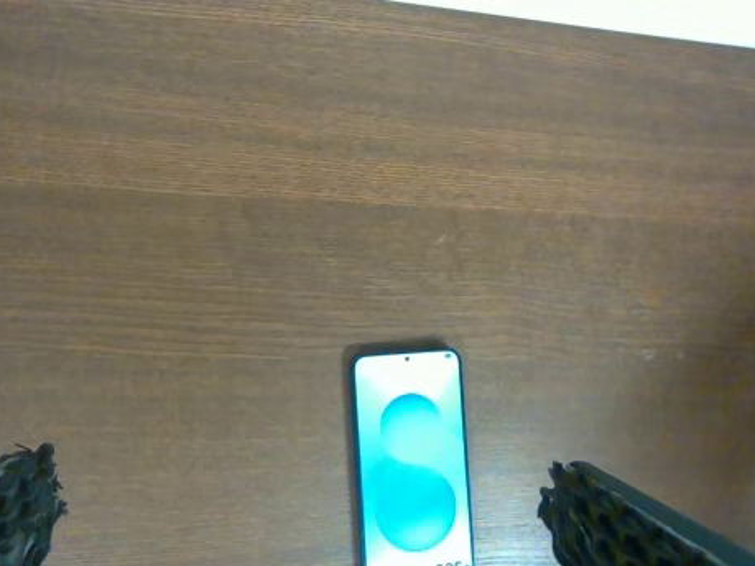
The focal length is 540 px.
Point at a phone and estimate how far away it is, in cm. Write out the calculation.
Pixel: (412, 446)
Endpoints: (358, 475), (467, 468)
Span in pixels = sqrt((467 - 358)^2 + (475 - 468)^2) = 109 px
Actual span: about 7.4 cm
Distance = focal length * actual span / span in pixels = 540 * 7.4 / 109 = 36.7 cm
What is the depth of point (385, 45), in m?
0.38
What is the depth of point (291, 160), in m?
0.36
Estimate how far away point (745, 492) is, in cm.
40.6
